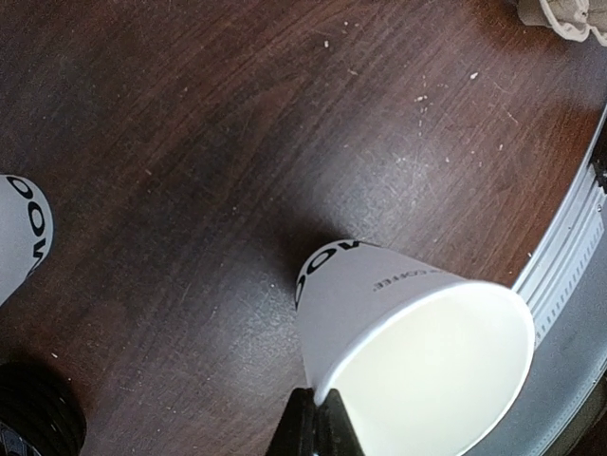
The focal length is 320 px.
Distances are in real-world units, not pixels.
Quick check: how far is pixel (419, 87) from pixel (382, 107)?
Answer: 0.04 m
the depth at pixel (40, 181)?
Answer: 0.14 m
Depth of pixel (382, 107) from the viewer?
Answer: 0.20 m
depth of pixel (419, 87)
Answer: 0.20 m
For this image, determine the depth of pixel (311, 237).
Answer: 0.20 m
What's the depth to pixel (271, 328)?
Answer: 0.21 m
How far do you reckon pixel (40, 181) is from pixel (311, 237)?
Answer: 0.18 m
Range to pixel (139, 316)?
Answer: 0.18 m
